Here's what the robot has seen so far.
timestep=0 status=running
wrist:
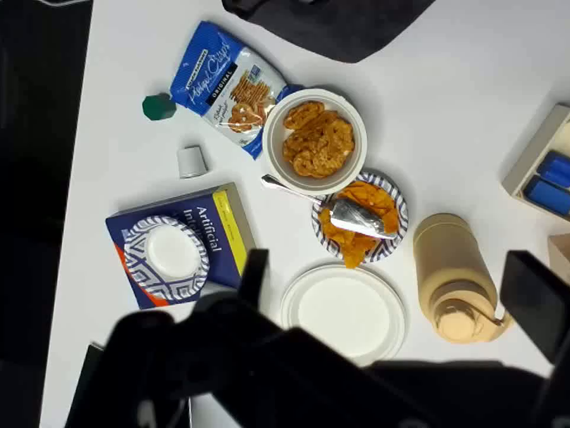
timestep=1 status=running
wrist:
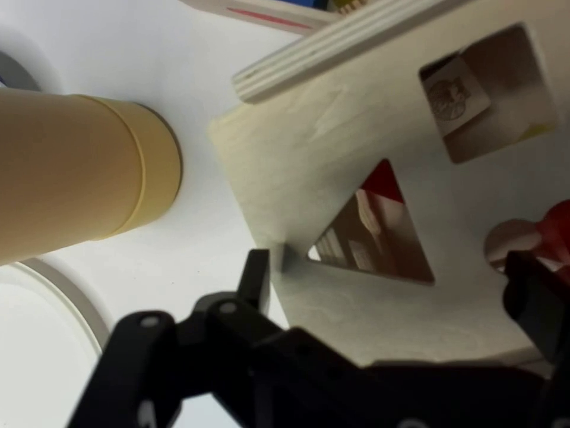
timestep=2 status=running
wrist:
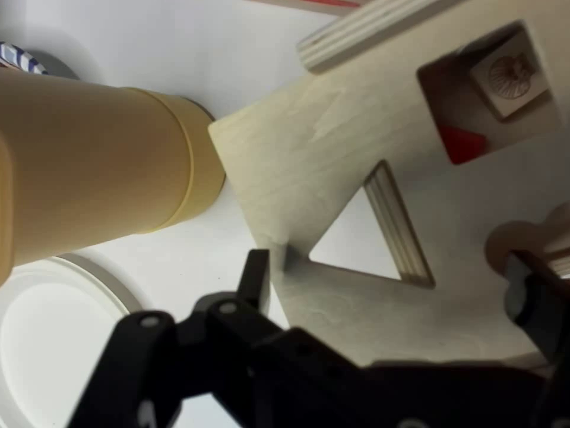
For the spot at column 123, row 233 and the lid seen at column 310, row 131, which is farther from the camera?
the spot at column 123, row 233

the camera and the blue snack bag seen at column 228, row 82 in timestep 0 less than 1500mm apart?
yes

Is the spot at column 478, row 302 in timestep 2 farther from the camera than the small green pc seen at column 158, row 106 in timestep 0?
no

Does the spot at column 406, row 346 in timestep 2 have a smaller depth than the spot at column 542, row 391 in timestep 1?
no

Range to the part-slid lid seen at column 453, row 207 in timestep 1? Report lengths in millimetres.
151mm

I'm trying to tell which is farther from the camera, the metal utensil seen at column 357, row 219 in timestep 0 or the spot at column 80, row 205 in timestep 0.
the spot at column 80, row 205 in timestep 0

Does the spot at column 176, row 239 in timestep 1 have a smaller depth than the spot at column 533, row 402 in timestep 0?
no

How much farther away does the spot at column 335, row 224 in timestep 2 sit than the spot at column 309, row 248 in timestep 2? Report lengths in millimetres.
127mm

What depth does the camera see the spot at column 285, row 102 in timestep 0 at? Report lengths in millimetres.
626mm

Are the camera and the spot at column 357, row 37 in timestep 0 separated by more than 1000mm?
no

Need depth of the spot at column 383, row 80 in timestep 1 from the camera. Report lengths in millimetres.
149mm

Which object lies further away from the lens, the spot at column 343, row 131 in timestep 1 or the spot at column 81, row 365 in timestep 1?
the spot at column 81, row 365 in timestep 1

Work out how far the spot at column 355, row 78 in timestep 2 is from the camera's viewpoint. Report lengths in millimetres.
151mm

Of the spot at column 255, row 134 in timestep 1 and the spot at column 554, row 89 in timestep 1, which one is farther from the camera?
the spot at column 255, row 134 in timestep 1

